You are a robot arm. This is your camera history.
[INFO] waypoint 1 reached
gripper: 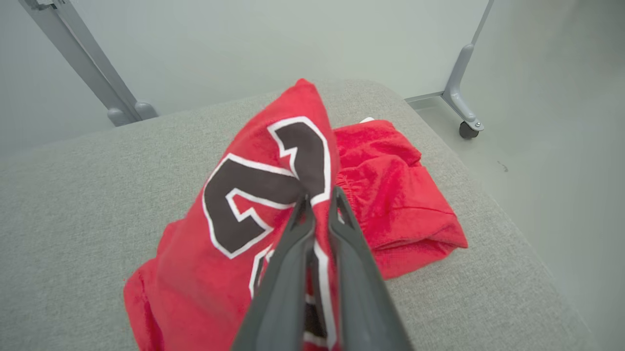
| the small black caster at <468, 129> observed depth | 82.6 cm. |
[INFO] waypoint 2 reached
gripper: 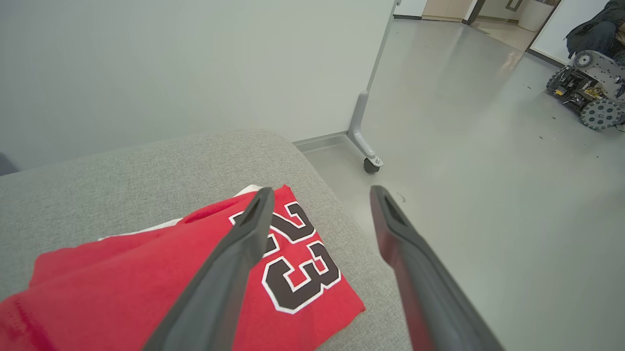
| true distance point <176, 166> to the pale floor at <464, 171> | 103.6 cm. |
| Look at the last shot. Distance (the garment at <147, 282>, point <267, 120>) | 61.6 cm. |
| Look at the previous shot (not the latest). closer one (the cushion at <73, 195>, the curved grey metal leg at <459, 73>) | The cushion. |
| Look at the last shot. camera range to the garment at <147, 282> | 15.2 cm. |
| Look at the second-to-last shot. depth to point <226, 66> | 58.3 cm. |
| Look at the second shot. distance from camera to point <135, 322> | 13.9 cm. |
